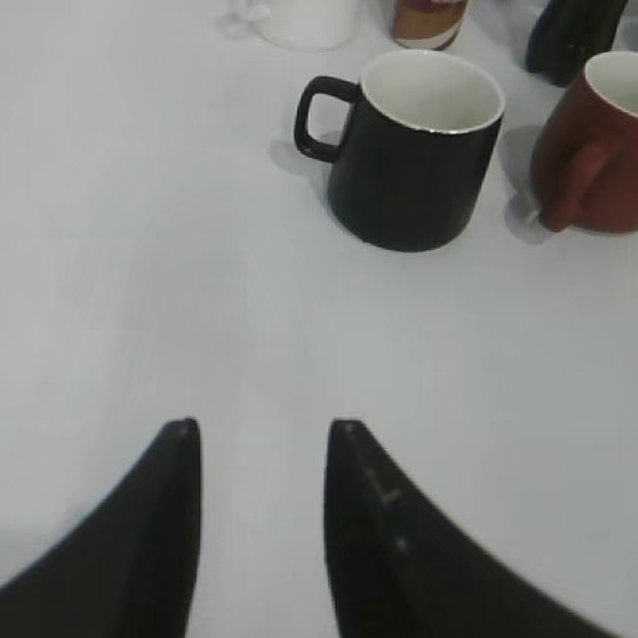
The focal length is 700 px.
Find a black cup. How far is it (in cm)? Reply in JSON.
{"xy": [409, 161], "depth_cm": 37.3}
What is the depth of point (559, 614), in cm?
6.7
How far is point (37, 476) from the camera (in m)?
0.301
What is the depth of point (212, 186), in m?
0.443
